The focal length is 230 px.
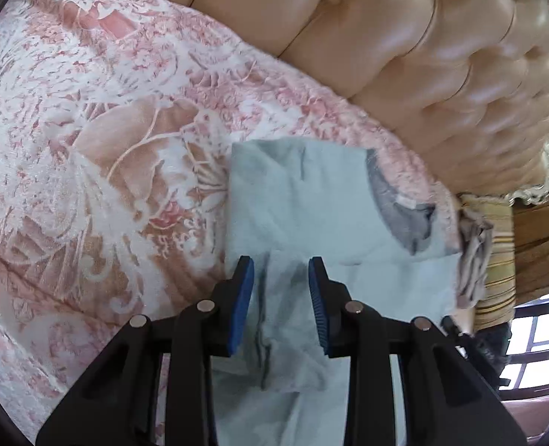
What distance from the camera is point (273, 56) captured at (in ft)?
0.758

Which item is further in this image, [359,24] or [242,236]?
[359,24]

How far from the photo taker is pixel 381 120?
360 millimetres

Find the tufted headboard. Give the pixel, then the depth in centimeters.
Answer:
[428,67], 21.9 centimeters

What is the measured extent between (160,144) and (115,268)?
78mm

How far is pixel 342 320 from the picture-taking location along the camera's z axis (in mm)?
75

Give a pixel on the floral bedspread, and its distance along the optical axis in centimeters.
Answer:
[92, 160], 9.5 centimeters

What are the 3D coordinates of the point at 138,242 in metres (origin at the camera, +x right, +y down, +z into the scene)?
(-0.071, 0.011, 0.107)

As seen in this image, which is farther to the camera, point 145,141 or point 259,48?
point 259,48

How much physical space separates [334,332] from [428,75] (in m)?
0.366

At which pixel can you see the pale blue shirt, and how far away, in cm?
(316, 198), 15.4 cm

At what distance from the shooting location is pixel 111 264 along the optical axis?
0.311 ft

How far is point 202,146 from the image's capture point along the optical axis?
0.142m

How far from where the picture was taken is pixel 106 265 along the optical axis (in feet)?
0.305

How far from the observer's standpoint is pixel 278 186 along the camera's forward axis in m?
0.141

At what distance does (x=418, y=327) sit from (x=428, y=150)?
526 millimetres

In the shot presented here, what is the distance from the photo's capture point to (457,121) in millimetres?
320

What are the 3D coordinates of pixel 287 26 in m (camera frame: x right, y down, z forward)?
(0.013, -0.218, 0.188)

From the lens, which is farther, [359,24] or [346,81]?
[346,81]

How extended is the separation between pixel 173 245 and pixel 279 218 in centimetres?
6.4
